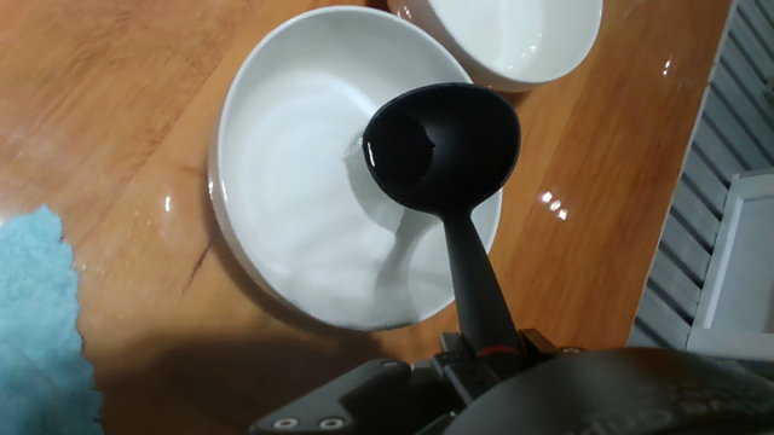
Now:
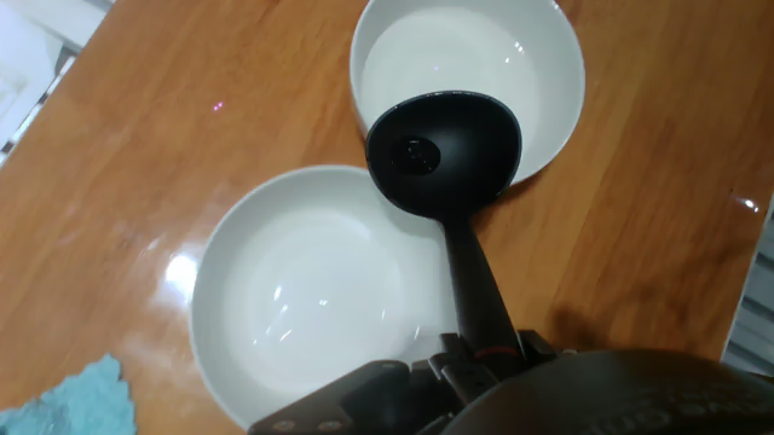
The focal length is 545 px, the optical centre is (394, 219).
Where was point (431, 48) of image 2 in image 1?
out of view
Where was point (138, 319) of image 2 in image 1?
[90, 167]
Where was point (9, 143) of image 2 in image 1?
out of view
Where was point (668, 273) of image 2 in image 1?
[613, 208]
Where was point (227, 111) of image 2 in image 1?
out of view
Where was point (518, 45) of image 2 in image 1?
out of view
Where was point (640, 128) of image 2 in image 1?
[600, 75]
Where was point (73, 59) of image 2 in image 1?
out of view
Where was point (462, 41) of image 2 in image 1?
out of view
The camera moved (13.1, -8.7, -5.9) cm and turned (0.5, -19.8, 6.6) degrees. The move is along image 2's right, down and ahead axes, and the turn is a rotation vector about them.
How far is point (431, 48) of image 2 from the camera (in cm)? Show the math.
Same point in image 1: out of view, so can't triangulate
Depth ≈ 45.4 cm
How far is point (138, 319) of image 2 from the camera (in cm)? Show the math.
Same point in image 1: (90, 167)
Lens distortion: small
Without the rotation = (90, 167) rotated by (-0.5, 19.8, -6.6) degrees = (301, 199)
Shift in x = 301 - 138 = 163 px
Pixels from centre = 301 - 394 = -93 px
Depth = (focal length · move right - pixels from centre · move ahead) / shift = (545 · 13.1 - (-93) · (-5.9)) / 163 = (7139.5 - 548.7) / 163 = 6590.8 / 163 = 40.4 cm
